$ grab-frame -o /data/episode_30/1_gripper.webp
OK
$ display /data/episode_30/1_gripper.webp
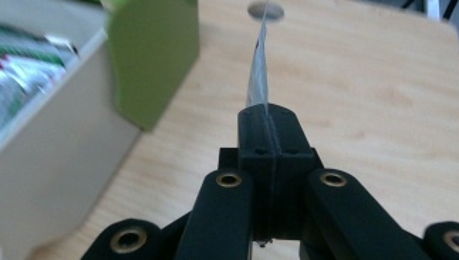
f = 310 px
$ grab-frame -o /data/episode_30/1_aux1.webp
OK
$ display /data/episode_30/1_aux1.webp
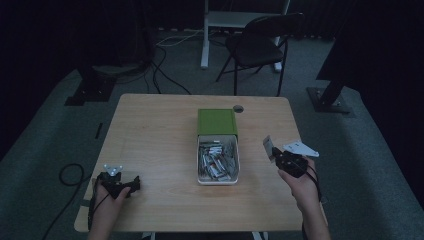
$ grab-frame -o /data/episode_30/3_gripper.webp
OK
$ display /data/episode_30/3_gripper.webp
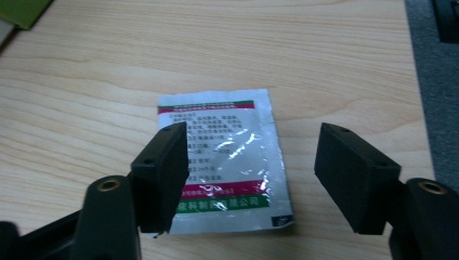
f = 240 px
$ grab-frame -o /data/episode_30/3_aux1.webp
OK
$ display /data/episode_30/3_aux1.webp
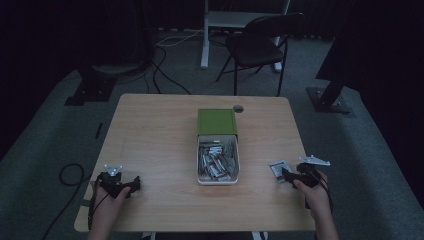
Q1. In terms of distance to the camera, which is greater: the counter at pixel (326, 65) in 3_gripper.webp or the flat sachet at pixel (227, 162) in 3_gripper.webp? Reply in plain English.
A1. Farther: the counter

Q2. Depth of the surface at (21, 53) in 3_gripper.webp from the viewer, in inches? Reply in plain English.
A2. The surface at (21, 53) in 3_gripper.webp sits about 7.1 inches away.

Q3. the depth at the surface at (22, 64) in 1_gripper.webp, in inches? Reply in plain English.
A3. Approximately 8.7 inches.

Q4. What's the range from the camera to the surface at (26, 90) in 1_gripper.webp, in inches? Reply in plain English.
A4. Somewhere near 8.3 inches.

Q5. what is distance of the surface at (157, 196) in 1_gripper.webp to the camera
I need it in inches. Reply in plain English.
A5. Close to 9.6 inches.

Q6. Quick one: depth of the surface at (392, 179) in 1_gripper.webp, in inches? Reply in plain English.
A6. It's roughly 10.3 inches from the lens.

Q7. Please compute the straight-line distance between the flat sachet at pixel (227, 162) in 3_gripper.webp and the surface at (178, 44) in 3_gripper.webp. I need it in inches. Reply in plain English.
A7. I'd say 4.0 inches.

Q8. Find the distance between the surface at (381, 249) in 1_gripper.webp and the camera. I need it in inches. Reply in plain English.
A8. About 2.1 inches.

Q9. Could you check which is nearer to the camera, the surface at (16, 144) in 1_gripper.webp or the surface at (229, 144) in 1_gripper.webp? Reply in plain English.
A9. It's the surface at (16, 144) in 1_gripper.webp.

